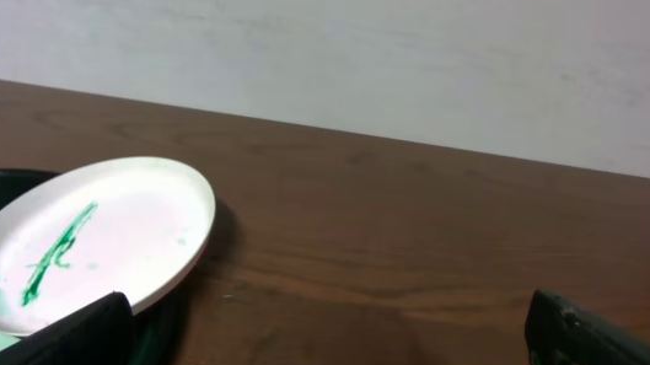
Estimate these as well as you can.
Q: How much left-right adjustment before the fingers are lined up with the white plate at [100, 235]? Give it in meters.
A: Left by 0.182 m
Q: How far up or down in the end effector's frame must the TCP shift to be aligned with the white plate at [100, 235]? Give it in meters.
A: Down by 0.103 m
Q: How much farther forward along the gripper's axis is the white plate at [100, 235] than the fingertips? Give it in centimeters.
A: 20.1 cm
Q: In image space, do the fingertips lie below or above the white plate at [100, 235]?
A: Below
